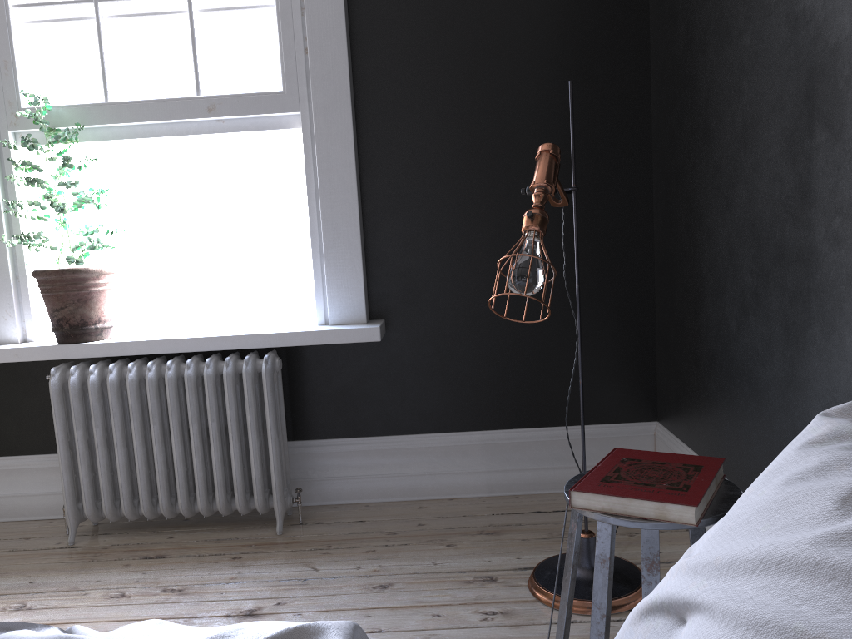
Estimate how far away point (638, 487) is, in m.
1.705
